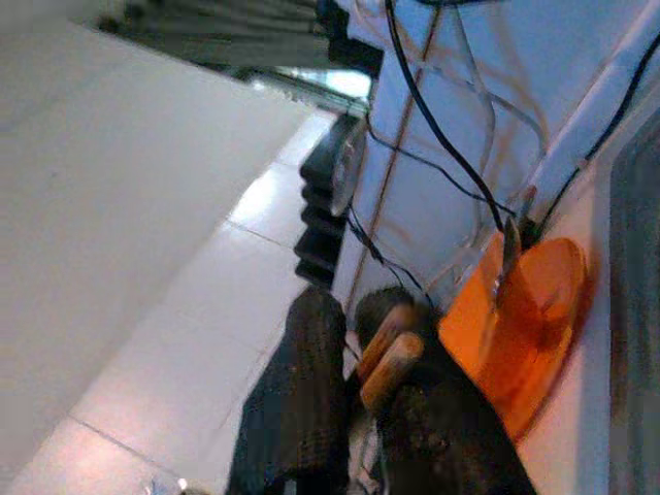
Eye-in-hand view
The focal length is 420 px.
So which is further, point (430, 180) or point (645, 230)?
Checking point (430, 180) against point (645, 230), the farther from the camera turns out to be point (430, 180).
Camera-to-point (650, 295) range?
The camera sees point (650, 295) at a depth of 24.8 centimetres.
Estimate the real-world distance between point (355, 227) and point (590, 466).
A straight line from point (355, 227) to point (590, 466) would be 42.6 centimetres long.
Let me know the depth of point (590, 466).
Point (590, 466) has a depth from the camera of 23.5 centimetres.
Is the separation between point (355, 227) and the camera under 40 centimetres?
Nope
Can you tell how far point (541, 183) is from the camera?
The camera is separated from point (541, 183) by 45.5 centimetres.
